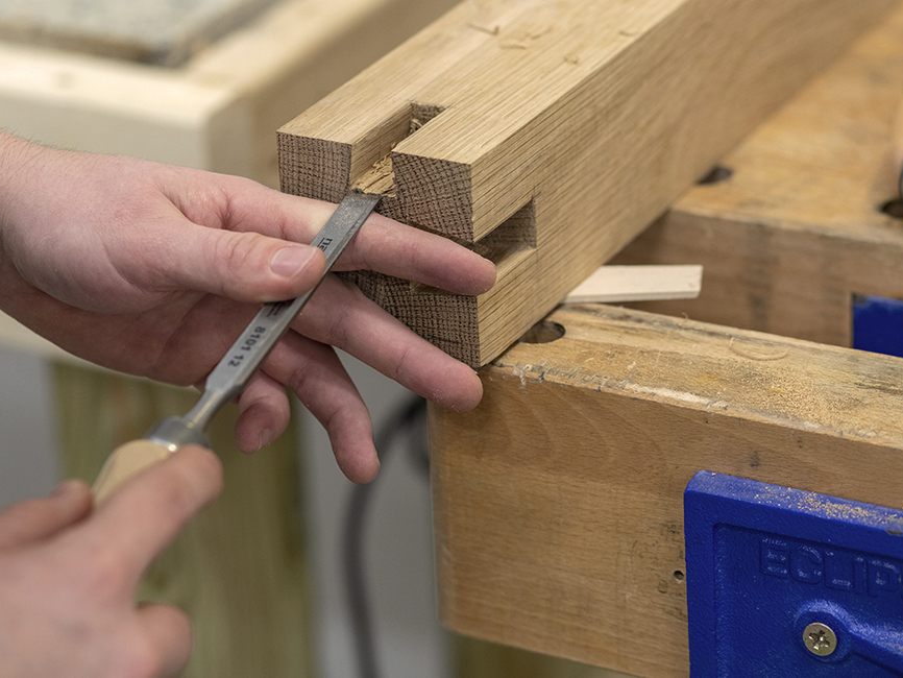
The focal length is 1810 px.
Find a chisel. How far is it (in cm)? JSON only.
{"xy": [234, 362], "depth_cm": 59.5}
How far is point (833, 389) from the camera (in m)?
0.635
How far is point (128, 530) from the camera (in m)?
0.530
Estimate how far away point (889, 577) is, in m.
0.605
